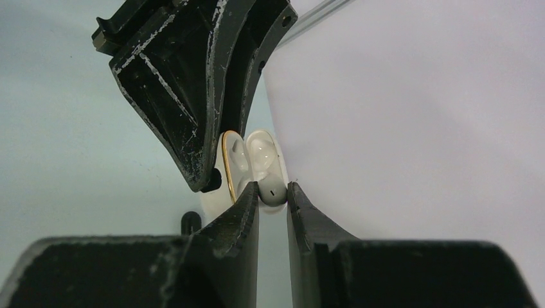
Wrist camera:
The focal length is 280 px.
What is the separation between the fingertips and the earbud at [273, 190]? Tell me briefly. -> Something like 8 mm.
